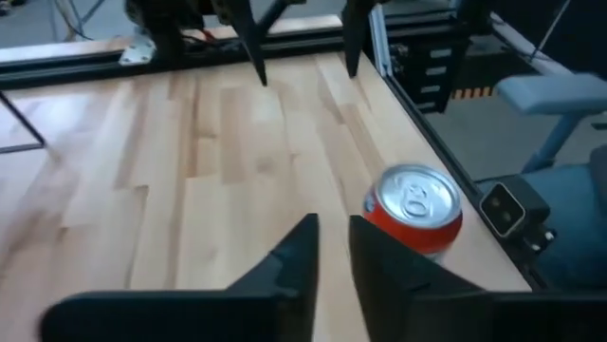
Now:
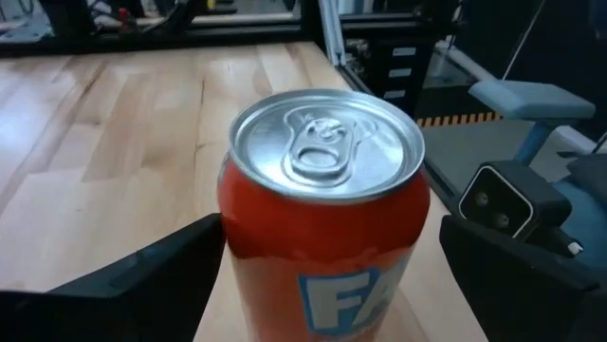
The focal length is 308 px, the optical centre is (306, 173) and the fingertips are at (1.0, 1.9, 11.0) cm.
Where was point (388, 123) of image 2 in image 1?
[444, 185]
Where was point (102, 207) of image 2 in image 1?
[242, 203]
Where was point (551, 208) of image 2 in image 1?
[536, 213]
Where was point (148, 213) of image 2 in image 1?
[273, 207]
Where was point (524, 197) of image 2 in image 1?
[520, 204]
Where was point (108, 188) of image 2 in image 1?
[240, 189]
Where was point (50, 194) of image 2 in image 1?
[205, 193]
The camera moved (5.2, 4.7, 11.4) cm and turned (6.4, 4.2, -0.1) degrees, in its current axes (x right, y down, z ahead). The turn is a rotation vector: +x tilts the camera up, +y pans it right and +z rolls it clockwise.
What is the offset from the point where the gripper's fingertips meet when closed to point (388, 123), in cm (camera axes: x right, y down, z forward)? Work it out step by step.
Match in image 1: (444, 185)
Lens distortion: small
Without the rotation = (444, 185) rotated by (-6.4, -4.2, 0.1) degrees = (419, 219)
Shift in y = 219 − 123 = 96 px
Pixels from centre = 219 − 173 = 46 px
Depth = (focal length × move down − pixels from centre × move ahead) / shift = (308 × 4.7 − 46 × 11.4) / 96 = (1447.6 − 524.4) / 96 = 923.2 / 96 = 9.6 cm
Right of the camera = (x − centre x) × depth / focal length = (388 − 306) × 9.6 / 308 = 2.6 cm
Down from the camera = (y − centre y) × depth / focal length = (123 − 173) × 9.6 / 308 = -1.6 cm
From the fingertips = (right, down, depth) − fingertips = (2.6, -1.6, 9.6) − (1.0, 1.9, 11.0) = (1.6, -3.5, -1.4) cm
Between the fingers? no
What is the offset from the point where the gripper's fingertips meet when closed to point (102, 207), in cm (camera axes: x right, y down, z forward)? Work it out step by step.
Match in image 1: (242, 203)
Lens distortion: small
Without the rotation = (242, 203) rotated by (-6.4, -4.2, 0.1) degrees = (217, 239)
Shift in x = 217 − 102 = 115 px
Pixels from centre = 217 − 306 = -89 px
Depth = (focal length × move right − pixels from centre × move ahead) / shift = (308 × 5.2 − (-89) × 11.4) / 115 = (1601.6 − (-1014.6)) / 115 = 2616.2 / 115 = 22.7 cm
Right of the camera ≈ -15.2 cm
Down from the camera ≈ 2.5 cm
From the fingertips = (right, down, depth) − fingertips = (-15.2, 2.5, 22.7) − (1.0, 1.9, 11.0) = (-16.2, 0.6, 11.7) cm
Between the fingers? no
